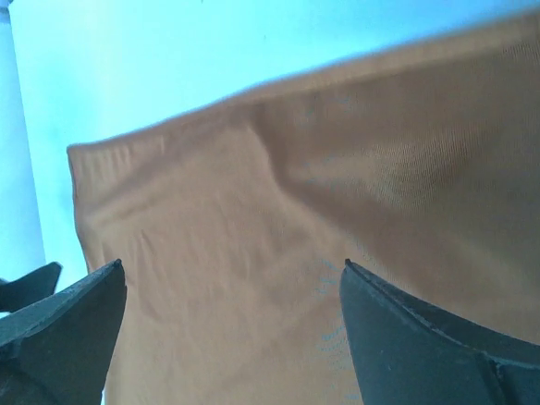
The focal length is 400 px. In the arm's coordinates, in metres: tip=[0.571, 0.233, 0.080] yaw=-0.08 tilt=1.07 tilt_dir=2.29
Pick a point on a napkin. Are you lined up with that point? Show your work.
Napkin: pixel (359, 202)
Where the gripper would land if lowered straight down: (336, 239)
Error right in the picture ~ 0.011 m
Error up in the picture ~ 0.020 m
Picture right, in the arm's axes = (cos(yaw), sin(yaw)) = (cos(-0.08), sin(-0.08)) = (0.997, -0.080)
Picture up, in the arm's axes = (-sin(yaw), cos(yaw)) = (0.080, 0.997)
Move = error right * picture right + error up * picture up = 0.011 * (0.997, -0.080) + 0.020 * (0.080, 0.997) = (0.013, 0.019) m
New position = tip + move = (0.571, 0.233) + (0.013, 0.019) = (0.584, 0.252) m
Length of the move = sqrt(0.013**2 + 0.019**2) = 0.023 m
Lined up (within 0.02 m)? 0.023 >= 0.02, so no
